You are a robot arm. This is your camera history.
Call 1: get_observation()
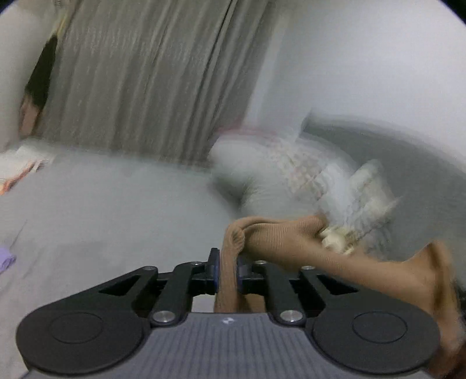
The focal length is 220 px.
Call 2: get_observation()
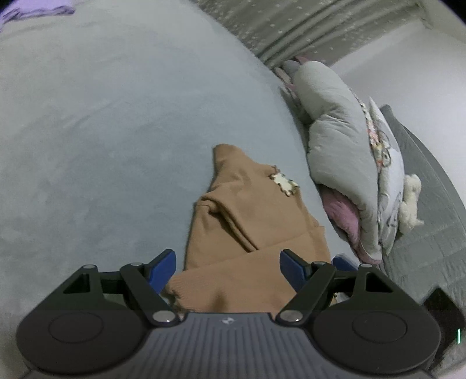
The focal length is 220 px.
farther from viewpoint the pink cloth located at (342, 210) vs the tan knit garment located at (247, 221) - The pink cloth.
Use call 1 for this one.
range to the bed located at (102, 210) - 23 in.
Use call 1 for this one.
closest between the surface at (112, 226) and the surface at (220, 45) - The surface at (112, 226).
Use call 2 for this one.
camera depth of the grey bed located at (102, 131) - 7 in.
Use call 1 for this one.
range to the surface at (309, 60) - 64 in.
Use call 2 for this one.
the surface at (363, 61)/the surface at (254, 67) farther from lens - The surface at (363, 61).
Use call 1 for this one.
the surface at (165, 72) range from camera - 73 in.
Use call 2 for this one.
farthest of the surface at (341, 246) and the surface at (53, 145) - The surface at (341, 246).
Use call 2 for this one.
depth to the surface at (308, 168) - 27 in.
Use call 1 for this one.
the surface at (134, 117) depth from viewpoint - 79 in.
